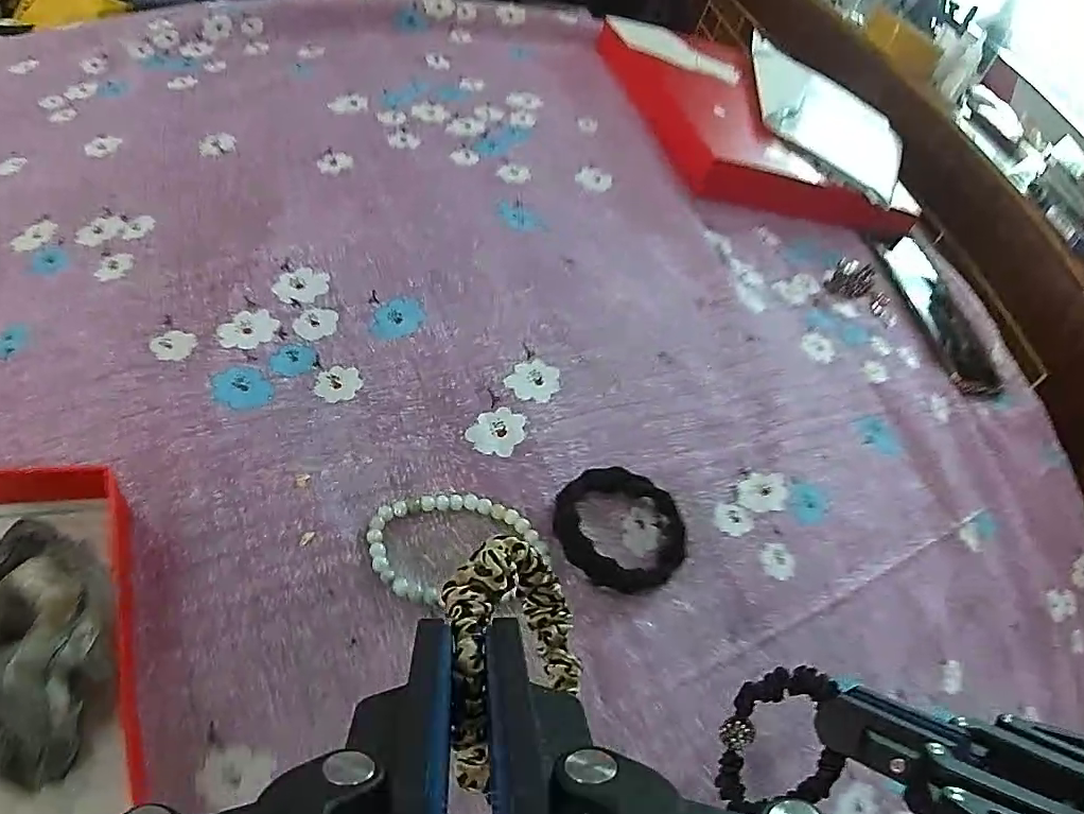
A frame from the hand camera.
Of the two, the thick black scrunchie near (x=612, y=481) and the leopard-print scrunchie near (x=506, y=567), the farther is the thick black scrunchie.
The true width of the thick black scrunchie near (x=612, y=481) is 57 mm.
